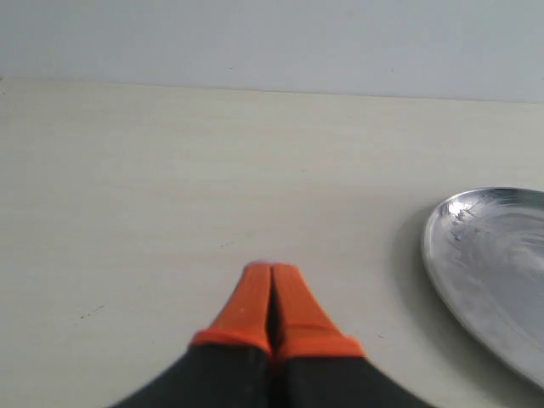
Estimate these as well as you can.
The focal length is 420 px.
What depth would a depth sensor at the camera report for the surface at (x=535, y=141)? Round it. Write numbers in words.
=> fifty-seven centimetres
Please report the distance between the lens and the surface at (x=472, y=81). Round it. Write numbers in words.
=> sixty-seven centimetres
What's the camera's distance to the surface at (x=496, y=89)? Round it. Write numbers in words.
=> sixty-eight centimetres
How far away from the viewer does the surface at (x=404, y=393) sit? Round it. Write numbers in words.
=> six centimetres
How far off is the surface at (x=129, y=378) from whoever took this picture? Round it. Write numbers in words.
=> twenty-seven centimetres
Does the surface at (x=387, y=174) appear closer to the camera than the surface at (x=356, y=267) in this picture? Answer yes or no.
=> no
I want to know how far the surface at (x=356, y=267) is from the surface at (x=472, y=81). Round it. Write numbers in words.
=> forty-six centimetres
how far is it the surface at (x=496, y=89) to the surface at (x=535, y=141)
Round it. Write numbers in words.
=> fourteen centimetres
